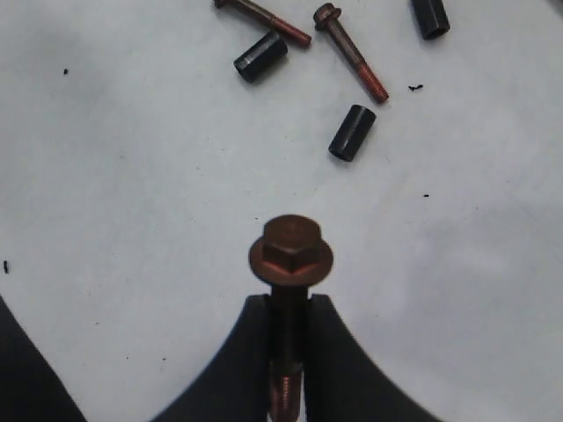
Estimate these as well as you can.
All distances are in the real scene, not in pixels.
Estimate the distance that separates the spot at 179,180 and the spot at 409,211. A straight line from the spot at 179,180 to the spot at 409,211 would be 6.0 inches long.
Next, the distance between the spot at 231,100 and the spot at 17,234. The estimated distance from the spot at 17,234 to the spot at 231,100 is 6.5 inches.
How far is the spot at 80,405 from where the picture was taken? From the viewpoint of this photo, the spot at 80,405 is 10.8 inches away.
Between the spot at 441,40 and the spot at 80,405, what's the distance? distance from the spot at 441,40 to the spot at 80,405 is roughly 13.1 inches
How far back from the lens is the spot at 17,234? The spot at 17,234 sits 11.2 inches from the camera.
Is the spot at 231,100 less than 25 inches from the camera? yes
